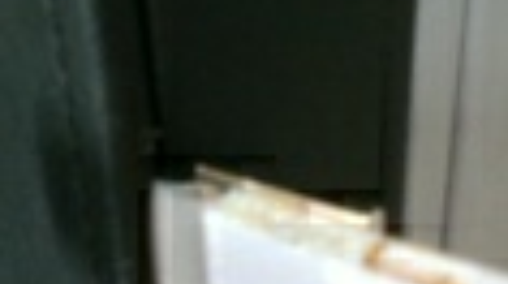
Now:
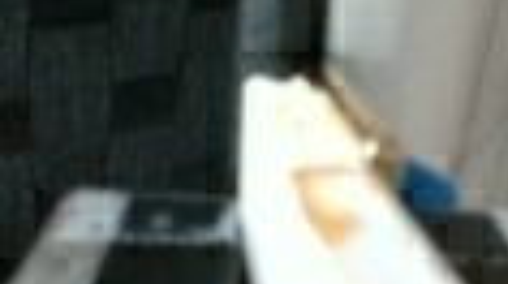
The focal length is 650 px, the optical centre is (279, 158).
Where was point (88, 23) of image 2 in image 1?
out of view
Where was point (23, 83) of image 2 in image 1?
out of view
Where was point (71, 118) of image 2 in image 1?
out of view
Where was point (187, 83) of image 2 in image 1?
out of view
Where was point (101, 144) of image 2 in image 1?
out of view
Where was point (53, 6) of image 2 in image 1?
out of view
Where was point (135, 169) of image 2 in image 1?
out of view
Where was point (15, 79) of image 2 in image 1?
out of view
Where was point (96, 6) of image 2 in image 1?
out of view
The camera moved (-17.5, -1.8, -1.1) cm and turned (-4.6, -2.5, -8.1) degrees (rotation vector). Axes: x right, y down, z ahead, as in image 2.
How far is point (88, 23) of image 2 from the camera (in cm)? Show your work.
Same point in image 1: out of view, so can't triangulate
Depth by eye: about 28.8 cm
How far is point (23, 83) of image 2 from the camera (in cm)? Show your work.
Same point in image 1: out of view, so can't triangulate
Depth by eye: about 28.8 cm
